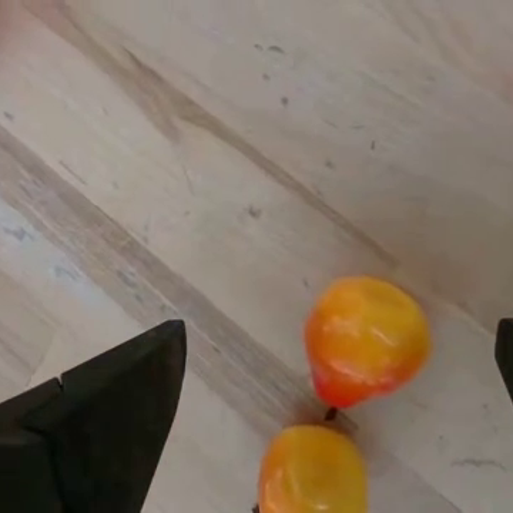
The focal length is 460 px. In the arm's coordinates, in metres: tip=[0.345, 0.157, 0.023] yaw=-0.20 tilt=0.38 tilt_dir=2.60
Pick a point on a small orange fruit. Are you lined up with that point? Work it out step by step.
Small orange fruit: at (368, 328)
Where the gripper would land: (341, 340)
Offset right in the picture ≈ 0.006 m
Offset up in the picture ≈ 0.004 m
Picture right, in the arm's axes = (cos(yaw), sin(yaw)) = (cos(-0.20), sin(-0.20)) = (0.980, -0.199)
Picture up, in the arm's axes = (-sin(yaw), cos(yaw)) = (0.199, 0.980)
Move = offset right × picture right + offset up × picture up = 0.006 × (0.980, -0.199) + 0.004 × (0.199, 0.980) = (0.007, 0.003) m
Target = tip + move = (0.345, 0.157) + (0.007, 0.003) = (0.352, 0.160) m
Distance to move = √(0.007² + 0.003²) = 0.008 m
Lined up (within 0.02 m)? 0.008 < 0.02, so yes
